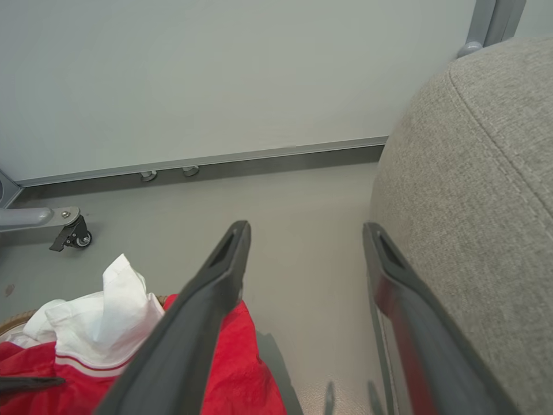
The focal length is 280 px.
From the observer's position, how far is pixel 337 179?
58.1 centimetres

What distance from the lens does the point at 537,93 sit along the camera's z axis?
0.133 meters

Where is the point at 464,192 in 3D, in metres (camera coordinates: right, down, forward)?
(0.097, -0.008, 0.139)

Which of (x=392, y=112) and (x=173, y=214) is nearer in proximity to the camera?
(x=392, y=112)

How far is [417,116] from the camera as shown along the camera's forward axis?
201 millimetres

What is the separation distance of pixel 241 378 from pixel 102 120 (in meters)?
0.518

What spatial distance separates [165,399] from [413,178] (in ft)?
0.590

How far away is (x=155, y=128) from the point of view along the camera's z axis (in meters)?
0.544

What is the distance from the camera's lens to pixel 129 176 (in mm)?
729

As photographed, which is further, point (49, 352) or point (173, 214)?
point (173, 214)

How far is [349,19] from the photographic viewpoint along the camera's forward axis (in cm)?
39.4

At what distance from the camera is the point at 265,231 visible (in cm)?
52.7

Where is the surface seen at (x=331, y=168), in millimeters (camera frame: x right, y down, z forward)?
(120, -84, 607)

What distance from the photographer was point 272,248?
0.501 meters

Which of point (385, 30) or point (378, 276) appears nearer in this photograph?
point (378, 276)

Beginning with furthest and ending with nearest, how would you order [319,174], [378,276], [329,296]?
[319,174] > [329,296] > [378,276]

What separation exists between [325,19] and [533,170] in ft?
1.248

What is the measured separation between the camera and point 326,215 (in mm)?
525

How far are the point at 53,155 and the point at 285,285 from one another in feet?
1.803

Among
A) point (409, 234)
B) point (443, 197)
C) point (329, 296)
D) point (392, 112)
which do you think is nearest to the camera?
point (443, 197)

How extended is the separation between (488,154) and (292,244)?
0.382 m

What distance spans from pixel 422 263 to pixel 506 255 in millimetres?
50

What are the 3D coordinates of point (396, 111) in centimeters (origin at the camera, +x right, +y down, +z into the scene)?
(21.7, -17.4, 49.6)
